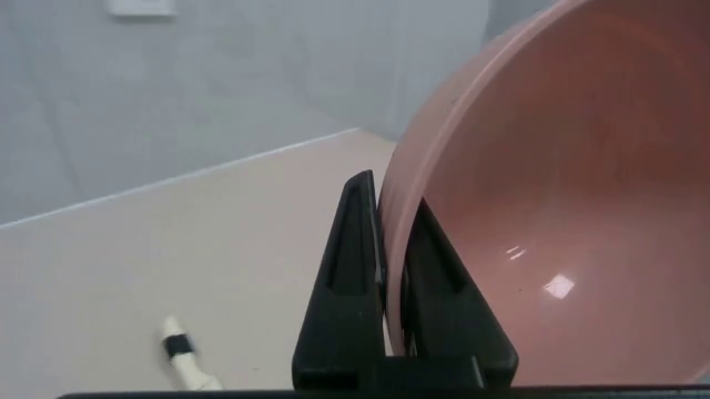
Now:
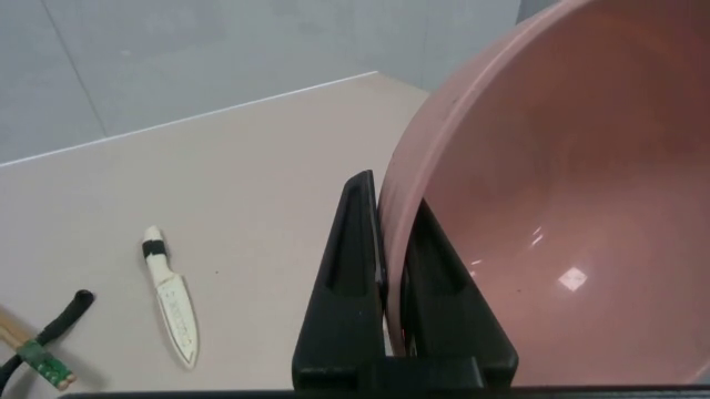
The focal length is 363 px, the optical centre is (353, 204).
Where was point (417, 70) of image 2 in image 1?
[390, 124]
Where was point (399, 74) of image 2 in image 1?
[375, 129]
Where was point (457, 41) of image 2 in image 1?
[423, 98]
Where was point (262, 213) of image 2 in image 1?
[284, 290]
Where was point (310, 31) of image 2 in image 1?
[298, 91]
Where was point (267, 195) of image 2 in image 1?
[284, 268]
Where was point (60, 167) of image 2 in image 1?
[28, 244]
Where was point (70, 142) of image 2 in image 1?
[38, 212]
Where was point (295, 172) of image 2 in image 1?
[304, 239]
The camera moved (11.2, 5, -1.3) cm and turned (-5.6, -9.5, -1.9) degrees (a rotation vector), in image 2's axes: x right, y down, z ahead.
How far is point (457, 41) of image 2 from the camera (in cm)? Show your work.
In image 1: (423, 98)
Lens distortion: small
Corrected for the turn = (423, 98) rotated by (5.6, 9.5, 1.9) degrees = (496, 55)
Parallax in x = 496 − 457 = 39 px
Pixels from centre = 496 − 353 = 143 px
Depth = (focal length × move right − pixels from centre × move ahead) / parallax = (363 × 11.2 − 143 × (-1.3)) / 39 = (4065.6 − (-185.9)) / 39 = 4251.5 / 39 = 109.0 cm
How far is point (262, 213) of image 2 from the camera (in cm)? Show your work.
In image 1: (284, 290)
Lens distortion: small
Corrected for the turn = (284, 290) rotated by (5.6, 9.5, 1.9) degrees = (344, 251)
Parallax in x = 344 − 262 = 82 px
Pixels from centre = 344 − 353 = -9 px
Depth = (focal length × move right − pixels from centre × move ahead) / parallax = (363 × 11.2 − (-9) × (-1.3)) / 82 = (4065.6 − 11.7) / 82 = 4053.9 / 82 = 49.4 cm
